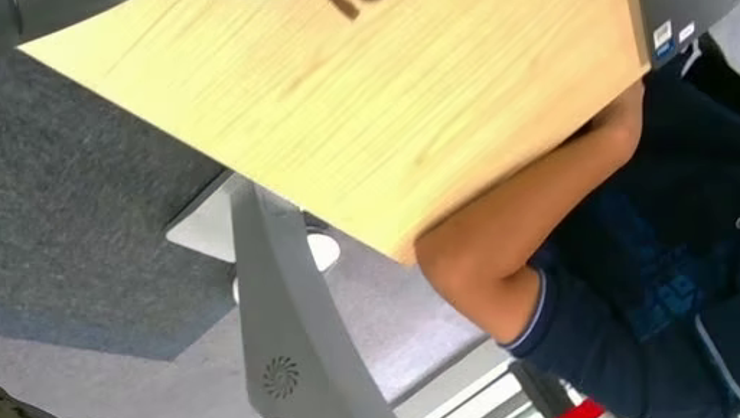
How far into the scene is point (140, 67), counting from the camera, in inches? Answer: Looks like 12.9 in.
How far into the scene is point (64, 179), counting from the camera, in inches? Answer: Looks like 48.2 in.
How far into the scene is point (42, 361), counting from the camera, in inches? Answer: Looks like 62.8 in.
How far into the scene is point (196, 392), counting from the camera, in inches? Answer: Looks like 81.8 in.
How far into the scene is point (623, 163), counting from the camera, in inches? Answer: Looks like 24.4 in.
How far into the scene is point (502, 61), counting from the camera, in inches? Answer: Looks like 18.4 in.
